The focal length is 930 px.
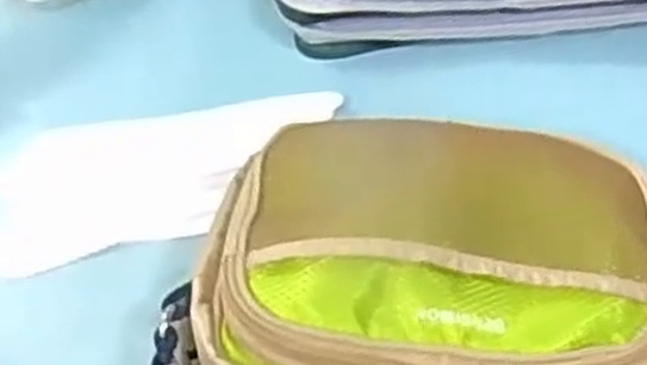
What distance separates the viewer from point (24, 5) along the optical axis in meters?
0.630

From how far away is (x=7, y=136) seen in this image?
21.98 inches

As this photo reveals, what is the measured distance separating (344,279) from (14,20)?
335 millimetres

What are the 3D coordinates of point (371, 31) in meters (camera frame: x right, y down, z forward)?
(0.031, -0.094, 0.599)

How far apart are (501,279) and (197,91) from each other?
0.868ft

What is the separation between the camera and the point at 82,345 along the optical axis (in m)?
0.452

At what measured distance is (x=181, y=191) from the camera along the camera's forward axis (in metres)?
0.522

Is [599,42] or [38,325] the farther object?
[599,42]

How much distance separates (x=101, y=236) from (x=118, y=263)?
0.076 feet

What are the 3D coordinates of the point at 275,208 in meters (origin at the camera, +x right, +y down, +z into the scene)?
(-0.021, 0.012, 0.428)

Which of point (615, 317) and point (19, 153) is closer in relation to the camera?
point (615, 317)

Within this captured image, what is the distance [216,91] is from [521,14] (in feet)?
0.657

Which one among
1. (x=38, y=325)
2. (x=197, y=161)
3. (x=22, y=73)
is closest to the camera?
(x=38, y=325)

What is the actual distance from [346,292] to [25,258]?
0.634 feet

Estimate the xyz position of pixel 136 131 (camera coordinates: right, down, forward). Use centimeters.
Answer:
(-10.5, -2.7, 55.6)

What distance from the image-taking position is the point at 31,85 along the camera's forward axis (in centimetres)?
58.4

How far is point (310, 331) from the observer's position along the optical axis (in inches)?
15.00

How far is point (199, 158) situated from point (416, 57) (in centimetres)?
16.0

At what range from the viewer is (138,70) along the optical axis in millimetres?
598

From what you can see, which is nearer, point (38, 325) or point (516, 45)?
point (38, 325)

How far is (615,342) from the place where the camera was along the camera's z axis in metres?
0.390

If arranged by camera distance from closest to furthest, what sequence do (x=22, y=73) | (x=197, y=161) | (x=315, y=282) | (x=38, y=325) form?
(x=315, y=282) → (x=38, y=325) → (x=197, y=161) → (x=22, y=73)

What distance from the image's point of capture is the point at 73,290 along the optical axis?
479mm
